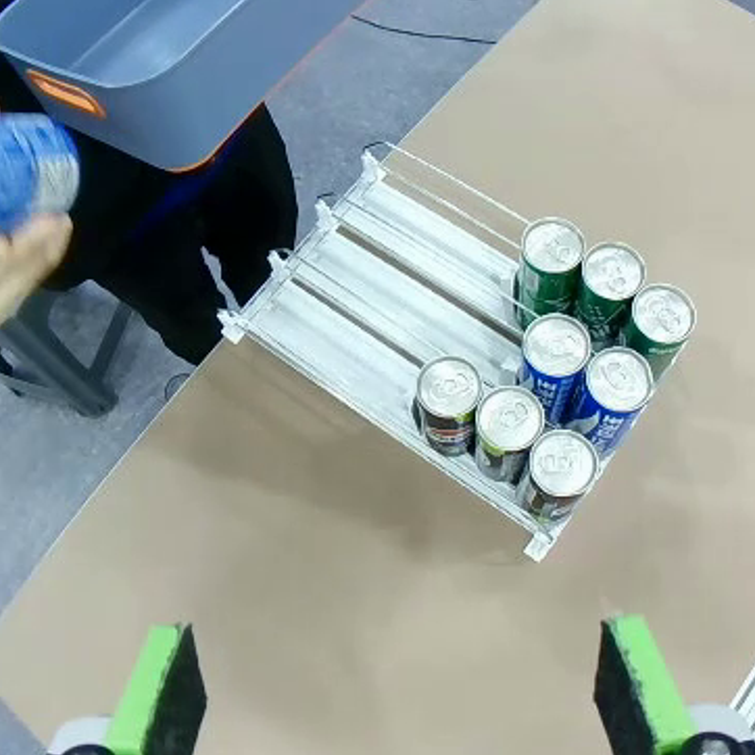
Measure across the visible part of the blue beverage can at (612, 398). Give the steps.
Real size ≈ 4.9 cm
Edges: (583, 379), (636, 415)
Apparent size = √((636 - 583)² + (415 - 379)²) = 64 px
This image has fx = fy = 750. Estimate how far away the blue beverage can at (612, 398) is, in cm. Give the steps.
Depth = focal length · real size / apparent size = 750 · 4.9 / 64 = 57.4 cm
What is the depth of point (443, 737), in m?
0.60
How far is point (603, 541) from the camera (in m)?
0.65
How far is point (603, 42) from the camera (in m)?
0.83
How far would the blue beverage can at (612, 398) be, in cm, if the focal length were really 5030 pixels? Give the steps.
Depth = focal length · real size / apparent size = 5030 · 4.9 / 64 = 385.1 cm
